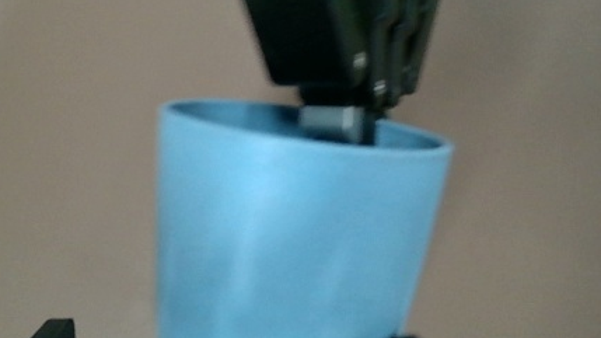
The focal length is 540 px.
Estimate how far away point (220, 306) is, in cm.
15.1
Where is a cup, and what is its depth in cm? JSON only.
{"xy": [294, 237], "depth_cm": 14.1}
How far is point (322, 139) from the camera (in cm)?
19.2
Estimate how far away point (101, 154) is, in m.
0.588
